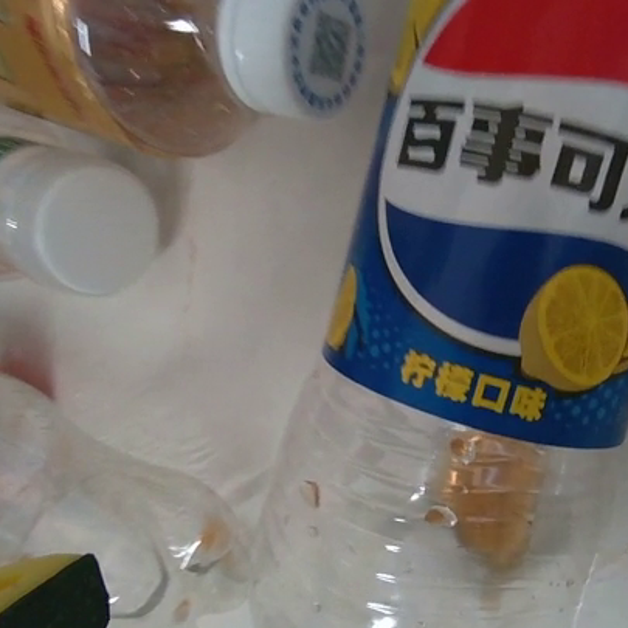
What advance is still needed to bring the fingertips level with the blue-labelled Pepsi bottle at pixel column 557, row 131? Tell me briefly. About 17 mm, forward only.
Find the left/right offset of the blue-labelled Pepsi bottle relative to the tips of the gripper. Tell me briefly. Approximately 20 mm to the right.
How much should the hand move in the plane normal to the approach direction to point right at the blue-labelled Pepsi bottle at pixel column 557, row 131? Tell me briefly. Go 20 mm to the right and 65 mm up.
